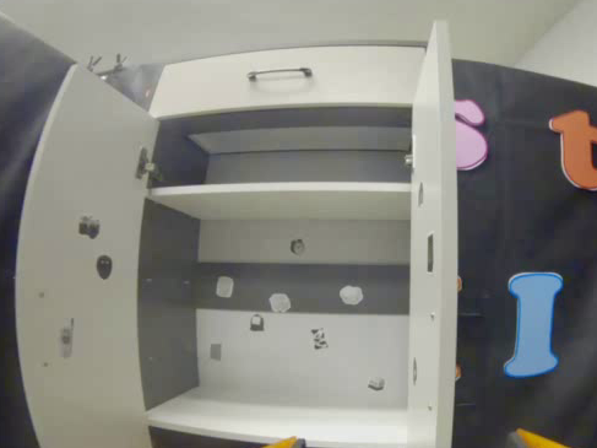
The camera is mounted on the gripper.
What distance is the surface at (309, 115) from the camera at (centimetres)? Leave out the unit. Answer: 68.5
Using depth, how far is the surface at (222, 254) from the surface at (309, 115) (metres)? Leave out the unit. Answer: 0.417
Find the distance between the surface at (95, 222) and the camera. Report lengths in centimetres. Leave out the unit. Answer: 52.7
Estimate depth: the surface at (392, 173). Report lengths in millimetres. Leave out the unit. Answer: 869
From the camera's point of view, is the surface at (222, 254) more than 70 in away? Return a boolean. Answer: False
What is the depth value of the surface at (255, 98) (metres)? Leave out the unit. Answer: 0.660
